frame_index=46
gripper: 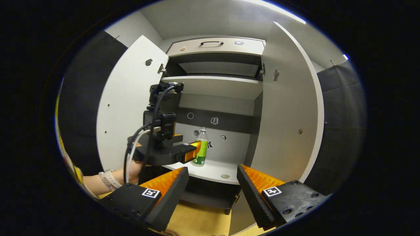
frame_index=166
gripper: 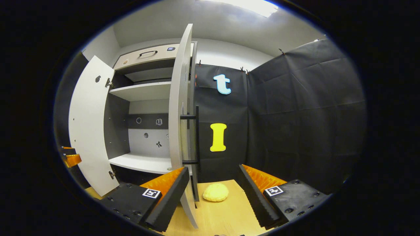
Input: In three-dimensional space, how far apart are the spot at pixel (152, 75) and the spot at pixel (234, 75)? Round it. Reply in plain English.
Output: ~85 cm
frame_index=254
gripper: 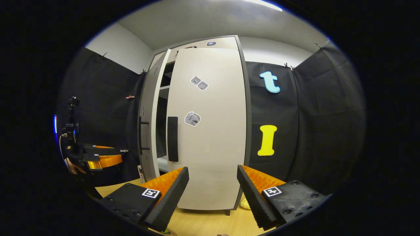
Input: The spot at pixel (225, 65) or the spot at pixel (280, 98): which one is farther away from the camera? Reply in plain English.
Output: The spot at pixel (280, 98).
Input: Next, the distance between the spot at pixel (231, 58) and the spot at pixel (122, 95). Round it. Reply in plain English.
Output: Somewhere around 125 cm.
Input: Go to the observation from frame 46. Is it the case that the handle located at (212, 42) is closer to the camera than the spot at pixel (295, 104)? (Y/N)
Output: N
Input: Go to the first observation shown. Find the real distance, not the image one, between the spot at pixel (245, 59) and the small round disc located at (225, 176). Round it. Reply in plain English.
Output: Approximately 61 cm.
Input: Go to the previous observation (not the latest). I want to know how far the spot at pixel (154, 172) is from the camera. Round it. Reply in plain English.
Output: 35 cm, roughly.
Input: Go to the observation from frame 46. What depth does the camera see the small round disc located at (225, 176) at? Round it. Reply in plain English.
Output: The camera is 36 cm from the small round disc located at (225, 176).
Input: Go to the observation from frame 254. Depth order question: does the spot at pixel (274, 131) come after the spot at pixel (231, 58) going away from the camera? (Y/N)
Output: Y
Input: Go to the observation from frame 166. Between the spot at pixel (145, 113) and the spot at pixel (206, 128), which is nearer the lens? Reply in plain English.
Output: Closer: the spot at pixel (145, 113)
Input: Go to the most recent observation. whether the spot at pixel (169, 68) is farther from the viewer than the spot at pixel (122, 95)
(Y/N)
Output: N
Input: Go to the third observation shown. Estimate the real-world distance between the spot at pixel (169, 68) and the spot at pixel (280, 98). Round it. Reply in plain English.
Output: Around 91 cm.
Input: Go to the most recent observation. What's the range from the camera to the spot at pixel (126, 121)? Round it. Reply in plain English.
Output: Close to 92 cm.
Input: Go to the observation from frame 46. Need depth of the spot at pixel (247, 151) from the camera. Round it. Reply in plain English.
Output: Roughly 51 cm from the viewpoint.
